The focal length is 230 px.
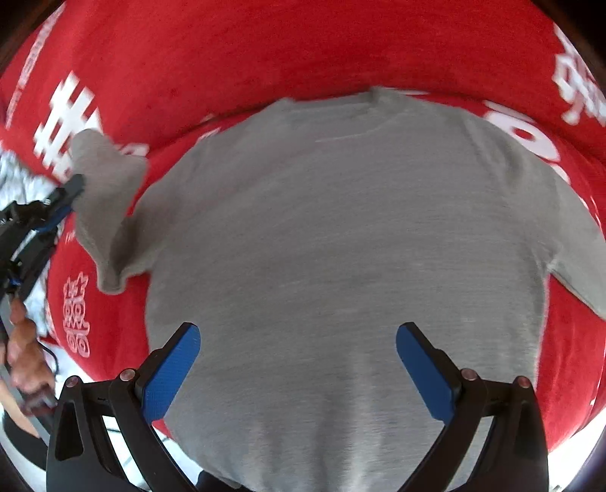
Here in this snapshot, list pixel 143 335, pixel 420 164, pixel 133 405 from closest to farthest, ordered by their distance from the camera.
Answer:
pixel 133 405 → pixel 420 164 → pixel 143 335

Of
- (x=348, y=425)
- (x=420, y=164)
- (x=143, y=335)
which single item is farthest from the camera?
(x=143, y=335)

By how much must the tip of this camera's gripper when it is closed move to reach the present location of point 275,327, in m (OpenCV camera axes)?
(-0.019, 0.021, 0.058)

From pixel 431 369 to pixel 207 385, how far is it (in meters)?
0.205

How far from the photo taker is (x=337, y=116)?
227mm

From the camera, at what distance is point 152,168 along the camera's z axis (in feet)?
1.037

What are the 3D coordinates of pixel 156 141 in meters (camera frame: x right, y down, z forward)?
(-0.262, -0.217, 0.339)

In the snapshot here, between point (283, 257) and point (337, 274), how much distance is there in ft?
0.160

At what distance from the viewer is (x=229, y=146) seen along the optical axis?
0.255 m

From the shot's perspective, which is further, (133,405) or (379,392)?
(379,392)

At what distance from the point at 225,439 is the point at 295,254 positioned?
0.206 m

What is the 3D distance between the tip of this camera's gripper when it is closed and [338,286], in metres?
0.063

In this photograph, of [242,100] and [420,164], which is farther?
[242,100]

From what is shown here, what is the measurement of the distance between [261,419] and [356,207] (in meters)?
0.208

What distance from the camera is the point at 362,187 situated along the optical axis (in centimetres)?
19.8

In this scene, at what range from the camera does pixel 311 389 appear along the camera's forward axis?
0.167 m

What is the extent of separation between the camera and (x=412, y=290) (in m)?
0.164

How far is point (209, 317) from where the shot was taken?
20.7 centimetres

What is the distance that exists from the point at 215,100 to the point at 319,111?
0.458 feet

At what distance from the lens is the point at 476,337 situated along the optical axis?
138 millimetres

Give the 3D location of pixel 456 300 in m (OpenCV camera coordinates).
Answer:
(0.126, 0.034, 0.151)

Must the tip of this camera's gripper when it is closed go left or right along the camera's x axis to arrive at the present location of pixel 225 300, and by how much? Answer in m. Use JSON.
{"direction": "left", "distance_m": 0.067}

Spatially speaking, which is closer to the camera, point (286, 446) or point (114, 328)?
point (286, 446)

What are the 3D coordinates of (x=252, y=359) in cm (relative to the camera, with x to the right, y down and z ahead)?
(-3.8, 8.8, 18.6)

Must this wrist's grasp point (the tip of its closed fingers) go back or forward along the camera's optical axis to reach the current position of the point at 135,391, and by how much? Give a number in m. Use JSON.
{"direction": "back", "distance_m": 0.074}

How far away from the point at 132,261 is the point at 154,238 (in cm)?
4.9

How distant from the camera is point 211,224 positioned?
0.763 ft
